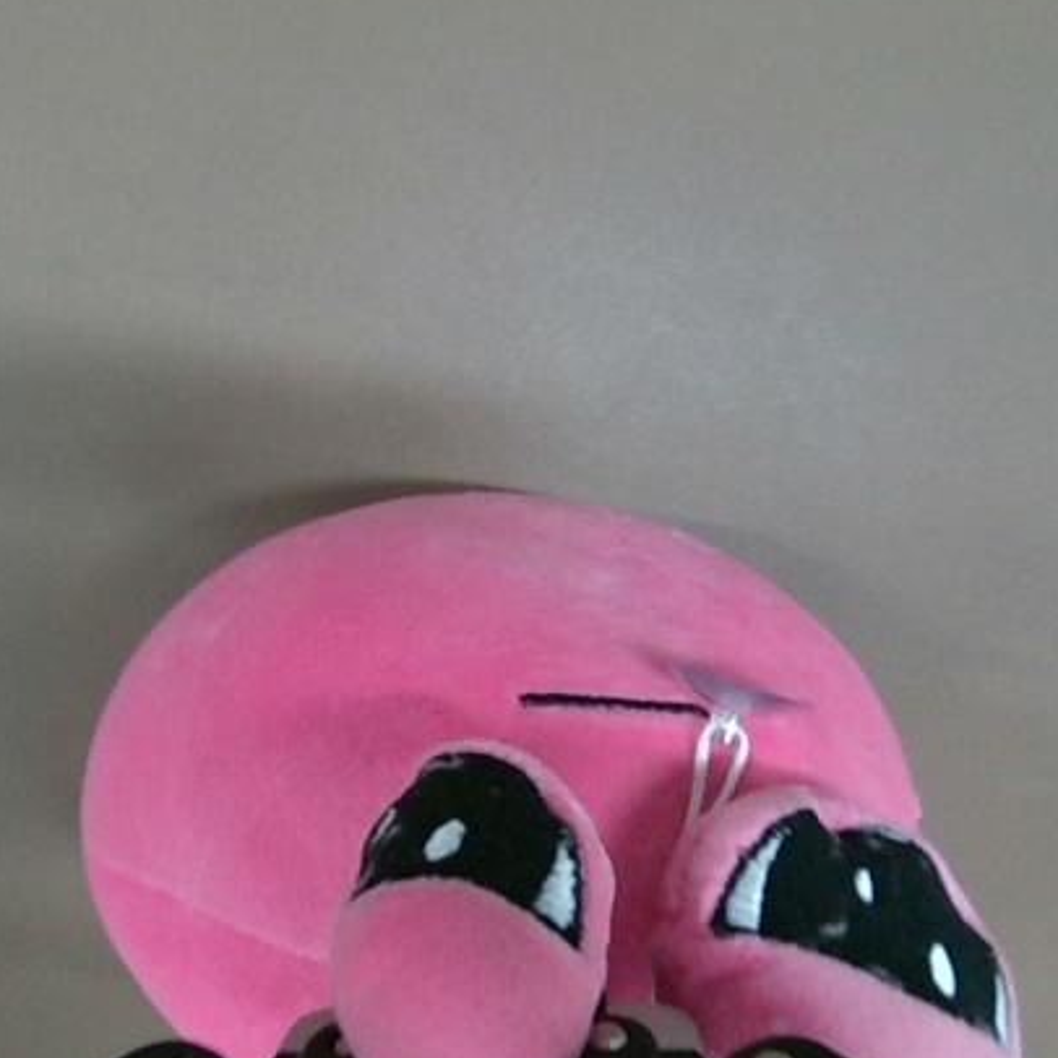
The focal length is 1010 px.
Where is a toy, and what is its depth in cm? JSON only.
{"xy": [467, 770], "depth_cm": 15.7}
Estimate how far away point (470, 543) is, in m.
0.22
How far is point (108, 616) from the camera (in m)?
0.27
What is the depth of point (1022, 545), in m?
0.30
